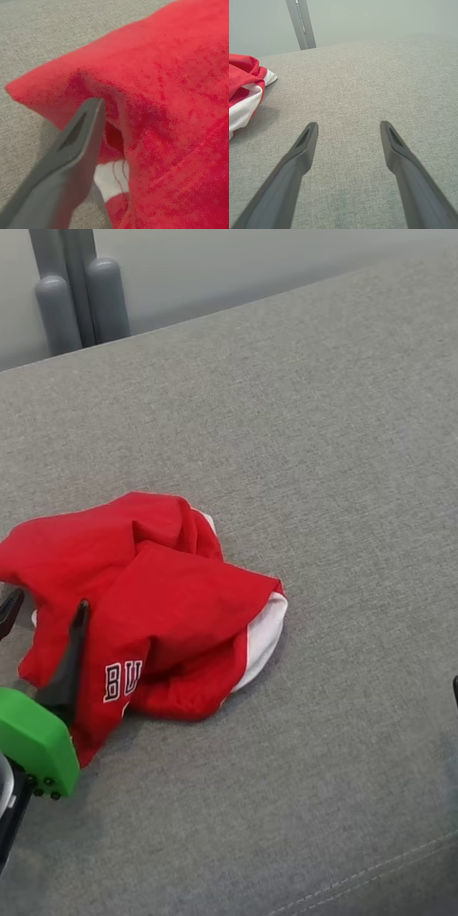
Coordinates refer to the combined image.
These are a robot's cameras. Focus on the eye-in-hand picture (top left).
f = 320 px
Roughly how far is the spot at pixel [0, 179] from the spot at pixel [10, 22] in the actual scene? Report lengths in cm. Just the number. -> 16.7
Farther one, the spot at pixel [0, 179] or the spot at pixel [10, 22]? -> spot at pixel [10, 22]
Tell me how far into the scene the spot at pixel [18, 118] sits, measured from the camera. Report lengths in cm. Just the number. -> 20.4
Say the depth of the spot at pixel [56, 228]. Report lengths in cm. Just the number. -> 7.5
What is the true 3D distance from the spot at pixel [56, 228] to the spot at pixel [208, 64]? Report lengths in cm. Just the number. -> 7.5
